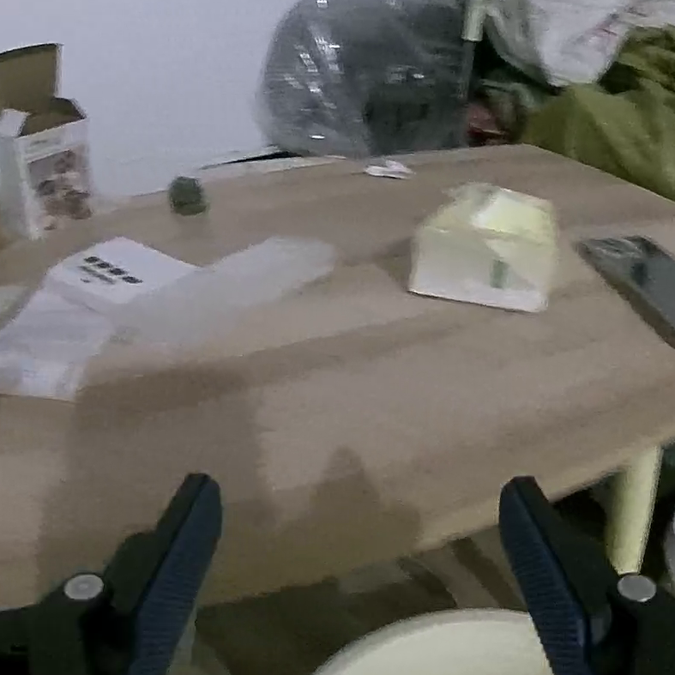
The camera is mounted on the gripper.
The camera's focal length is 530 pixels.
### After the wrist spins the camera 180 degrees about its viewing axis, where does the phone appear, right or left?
left

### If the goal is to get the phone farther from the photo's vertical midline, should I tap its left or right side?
left

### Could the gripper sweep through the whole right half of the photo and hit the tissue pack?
yes

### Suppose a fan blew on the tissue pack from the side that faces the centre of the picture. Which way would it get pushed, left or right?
right

